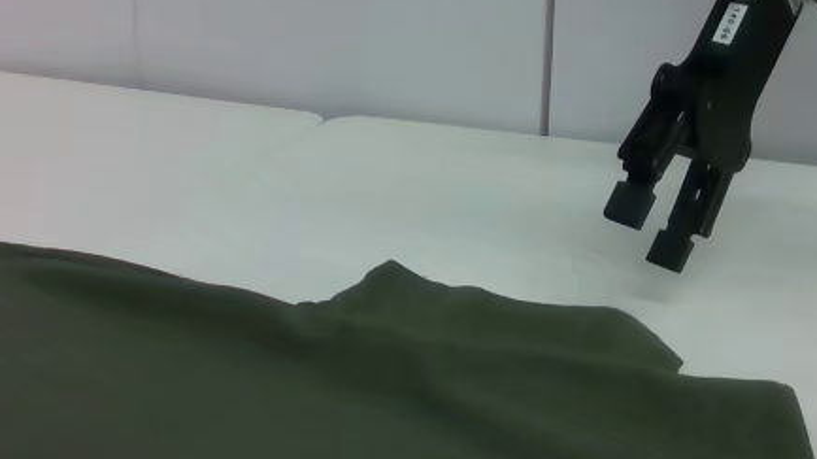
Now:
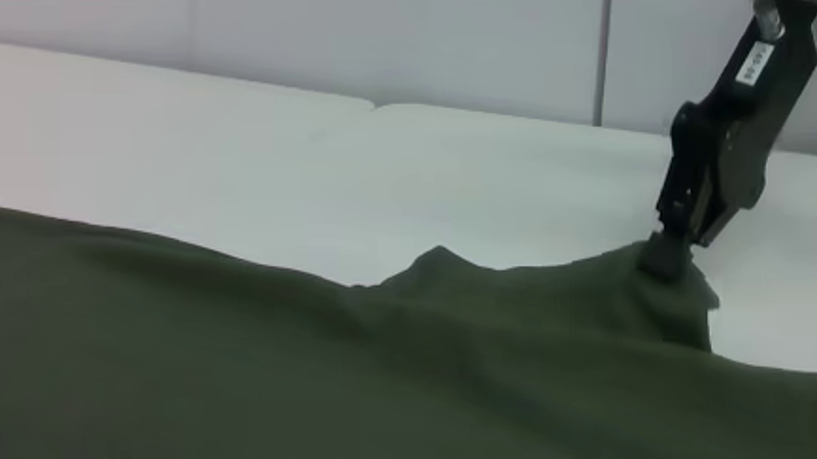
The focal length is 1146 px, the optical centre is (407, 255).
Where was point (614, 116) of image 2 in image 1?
[562, 125]
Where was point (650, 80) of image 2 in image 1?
[595, 89]
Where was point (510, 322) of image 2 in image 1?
[457, 334]
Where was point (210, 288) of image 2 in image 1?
[154, 308]
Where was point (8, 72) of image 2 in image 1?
out of view
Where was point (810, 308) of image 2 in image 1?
[755, 312]
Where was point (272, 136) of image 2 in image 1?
[220, 153]
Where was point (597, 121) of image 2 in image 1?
[544, 131]
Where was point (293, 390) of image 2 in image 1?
[238, 410]
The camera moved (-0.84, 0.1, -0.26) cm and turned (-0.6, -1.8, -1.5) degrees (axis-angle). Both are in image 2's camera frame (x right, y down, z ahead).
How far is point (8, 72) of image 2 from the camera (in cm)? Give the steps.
In image 1: out of view, so can't triangulate
Depth by eye ≈ 97.6 cm
